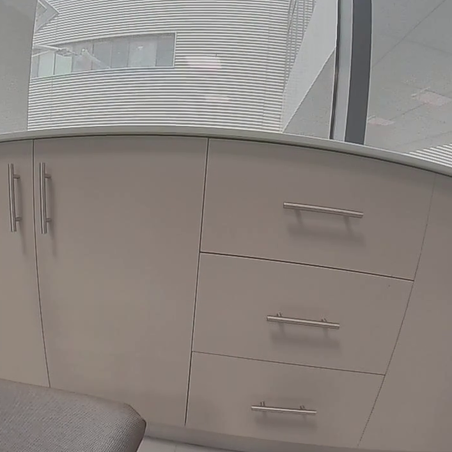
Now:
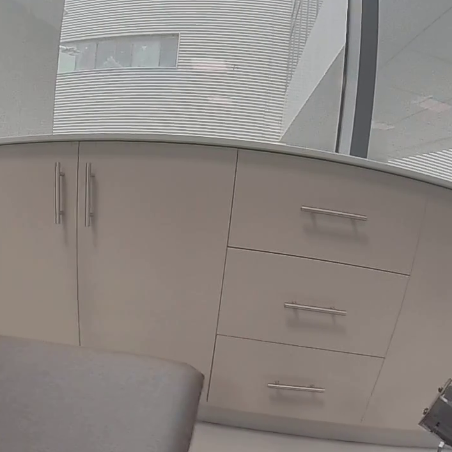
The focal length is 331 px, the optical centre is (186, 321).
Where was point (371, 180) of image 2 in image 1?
[364, 170]
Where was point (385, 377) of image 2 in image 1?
[385, 396]
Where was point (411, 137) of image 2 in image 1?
[411, 132]
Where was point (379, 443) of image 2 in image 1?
out of view
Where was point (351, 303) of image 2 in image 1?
[346, 314]
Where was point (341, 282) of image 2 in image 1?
[333, 291]
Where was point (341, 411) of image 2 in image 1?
[335, 433]
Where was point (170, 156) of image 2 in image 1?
[131, 151]
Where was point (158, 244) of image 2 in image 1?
[122, 251]
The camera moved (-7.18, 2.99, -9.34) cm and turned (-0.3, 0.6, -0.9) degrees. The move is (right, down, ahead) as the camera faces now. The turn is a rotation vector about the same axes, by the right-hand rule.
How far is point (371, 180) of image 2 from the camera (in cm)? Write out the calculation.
In image 1: (364, 170)
Lens distortion: too large to triangulate
Depth ≈ 63.3 cm
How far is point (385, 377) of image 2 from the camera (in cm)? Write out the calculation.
In image 1: (385, 396)
Lens distortion: too large to triangulate
Depth ≈ 79.9 cm
